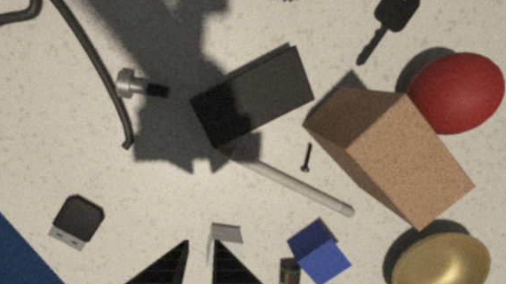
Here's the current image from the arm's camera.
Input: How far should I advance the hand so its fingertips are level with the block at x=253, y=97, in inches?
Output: ~2.5 inches
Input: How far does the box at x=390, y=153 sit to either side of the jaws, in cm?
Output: right 10.8 centimeters
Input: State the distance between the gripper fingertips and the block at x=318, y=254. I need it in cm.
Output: ~12.8 centimeters
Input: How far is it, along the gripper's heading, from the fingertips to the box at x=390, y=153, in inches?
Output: ~0.7 inches
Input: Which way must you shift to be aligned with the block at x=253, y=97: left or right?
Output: right
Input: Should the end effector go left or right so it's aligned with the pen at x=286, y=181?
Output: right
